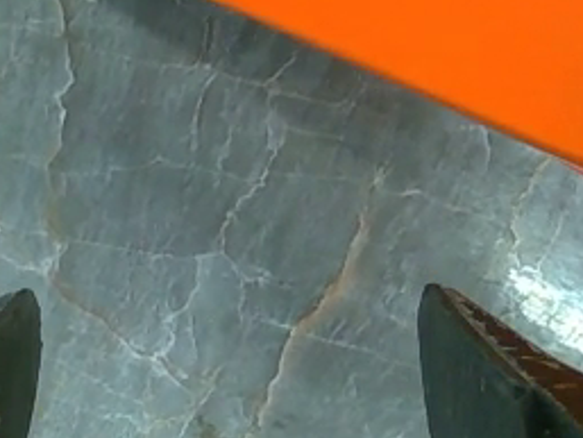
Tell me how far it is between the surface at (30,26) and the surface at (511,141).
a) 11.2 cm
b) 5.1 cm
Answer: a)
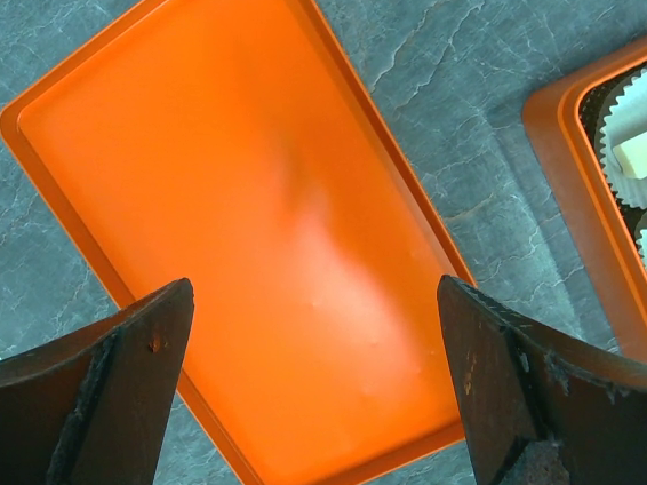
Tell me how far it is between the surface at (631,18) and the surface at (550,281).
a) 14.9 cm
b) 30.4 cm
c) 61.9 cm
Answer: a)
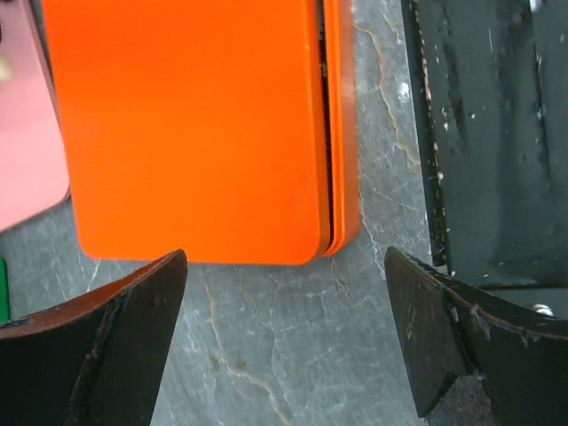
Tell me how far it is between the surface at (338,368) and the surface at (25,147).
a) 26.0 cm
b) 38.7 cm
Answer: b)
